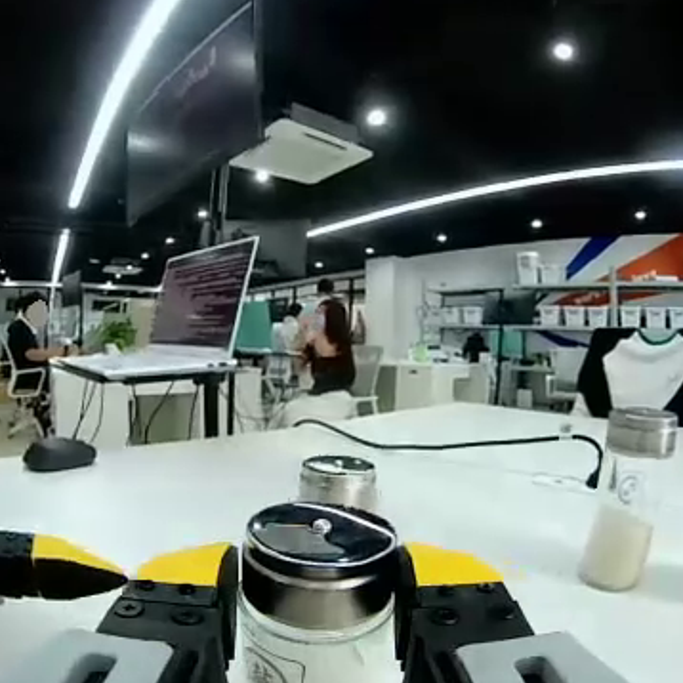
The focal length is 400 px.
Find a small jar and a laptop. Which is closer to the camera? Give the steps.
Small jar: at (338, 481), depth ~ 20.9 cm
Laptop: at (197, 300), depth ~ 80.3 cm
Compare the depths: 20.9 < 80.3
Closer to the camera: small jar
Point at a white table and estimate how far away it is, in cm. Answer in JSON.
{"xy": [512, 481], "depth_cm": 43.7}
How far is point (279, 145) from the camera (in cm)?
285.8
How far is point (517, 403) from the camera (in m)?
4.513
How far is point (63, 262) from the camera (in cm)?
527.6
